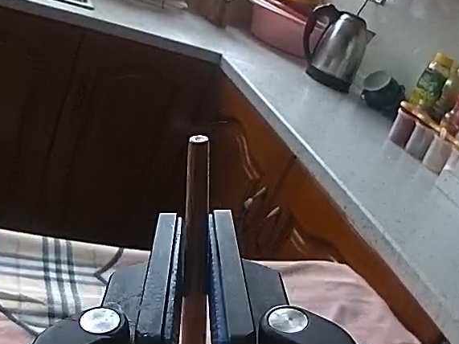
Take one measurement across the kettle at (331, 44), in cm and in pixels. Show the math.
Physical span ≈ 19.5 cm
Endpoints: (303, 31), (362, 59)
Span in pixels = √((362 − 303)² + (59 − 31)²) = 65 px
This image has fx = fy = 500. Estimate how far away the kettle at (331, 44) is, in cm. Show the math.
Distance = focal length × physical span / span in pixels = 500 × 19.5 / 65 = 150.0 cm
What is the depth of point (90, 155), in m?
1.312
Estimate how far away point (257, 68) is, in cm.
127.7
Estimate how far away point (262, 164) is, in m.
1.001
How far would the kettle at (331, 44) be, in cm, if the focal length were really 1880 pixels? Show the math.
Distance = focal length × physical span / span in pixels = 1880 × 19.5 / 65 = 564.0 cm
